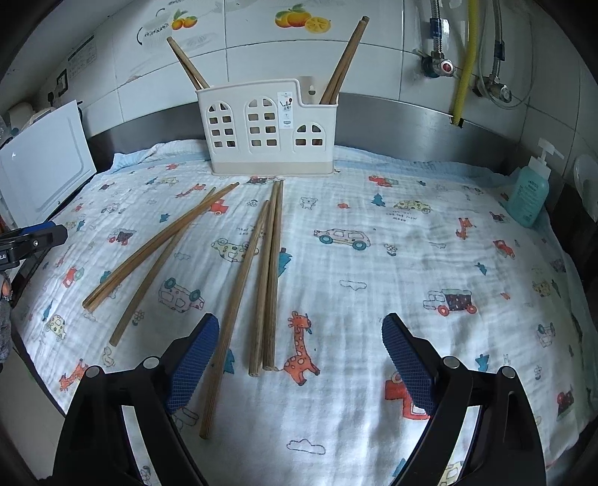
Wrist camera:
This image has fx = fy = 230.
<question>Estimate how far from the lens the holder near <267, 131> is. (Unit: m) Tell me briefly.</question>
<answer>Around 0.273 metres.</answer>
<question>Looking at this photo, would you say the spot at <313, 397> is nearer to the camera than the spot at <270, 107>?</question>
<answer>Yes</answer>
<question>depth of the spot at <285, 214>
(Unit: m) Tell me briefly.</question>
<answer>Looks like 0.249 metres.</answer>
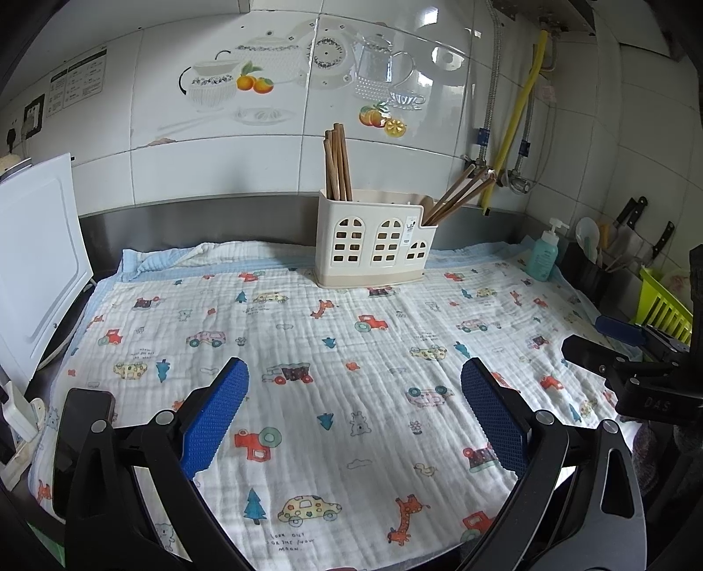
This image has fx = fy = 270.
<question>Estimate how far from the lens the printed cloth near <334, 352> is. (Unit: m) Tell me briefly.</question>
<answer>Around 0.312 metres.</answer>
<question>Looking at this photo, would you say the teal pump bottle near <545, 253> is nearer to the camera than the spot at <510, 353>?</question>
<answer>No</answer>
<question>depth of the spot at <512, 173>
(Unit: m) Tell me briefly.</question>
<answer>Looks like 0.559 metres.</answer>
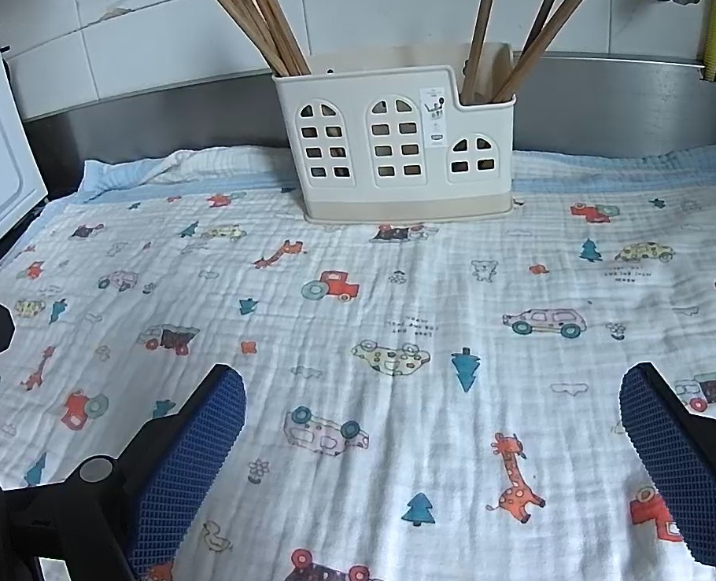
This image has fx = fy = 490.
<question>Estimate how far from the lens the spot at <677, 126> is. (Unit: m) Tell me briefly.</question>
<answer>Around 0.427 metres.</answer>
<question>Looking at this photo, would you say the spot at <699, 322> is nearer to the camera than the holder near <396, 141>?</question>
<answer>Yes</answer>
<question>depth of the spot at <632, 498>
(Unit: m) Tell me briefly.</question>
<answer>Looks like 0.202 metres.</answer>
